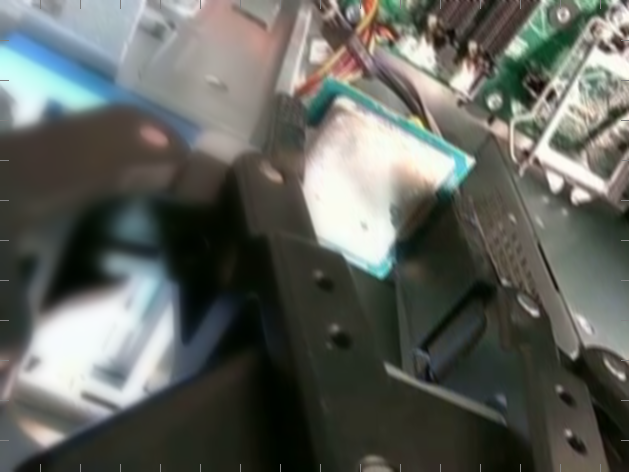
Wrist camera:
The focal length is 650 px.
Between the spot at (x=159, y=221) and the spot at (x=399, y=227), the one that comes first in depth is the spot at (x=159, y=221).
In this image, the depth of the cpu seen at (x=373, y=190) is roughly fifteen centimetres.
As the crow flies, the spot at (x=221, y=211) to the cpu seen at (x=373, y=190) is five centimetres.
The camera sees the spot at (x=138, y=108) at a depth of twelve centimetres.
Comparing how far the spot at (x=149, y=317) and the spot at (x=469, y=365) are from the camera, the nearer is the spot at (x=469, y=365).
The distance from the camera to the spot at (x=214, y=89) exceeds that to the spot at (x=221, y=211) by five centimetres.
